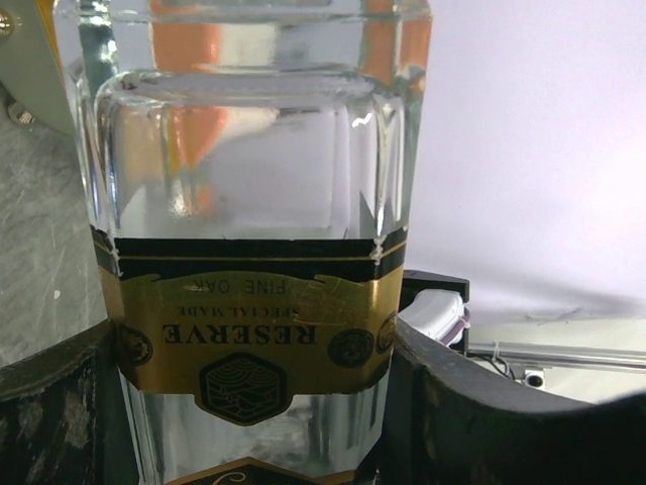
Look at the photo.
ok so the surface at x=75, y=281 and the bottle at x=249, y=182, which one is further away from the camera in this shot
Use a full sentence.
Checking the surface at x=75, y=281 against the bottle at x=249, y=182, the farther from the camera turns out to be the surface at x=75, y=281.
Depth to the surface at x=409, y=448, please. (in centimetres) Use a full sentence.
The camera is separated from the surface at x=409, y=448 by 8.9 centimetres.
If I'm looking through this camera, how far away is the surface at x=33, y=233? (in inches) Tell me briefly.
The depth of the surface at x=33, y=233 is 17.2 inches.
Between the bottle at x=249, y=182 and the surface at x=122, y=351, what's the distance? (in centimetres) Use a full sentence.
The straight-line distance between the bottle at x=249, y=182 and the surface at x=122, y=351 is 4.9 centimetres.
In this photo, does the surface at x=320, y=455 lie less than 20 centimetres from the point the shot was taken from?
Yes.
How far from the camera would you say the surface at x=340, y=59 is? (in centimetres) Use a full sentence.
The surface at x=340, y=59 appears at a camera distance of 8.4 centimetres.
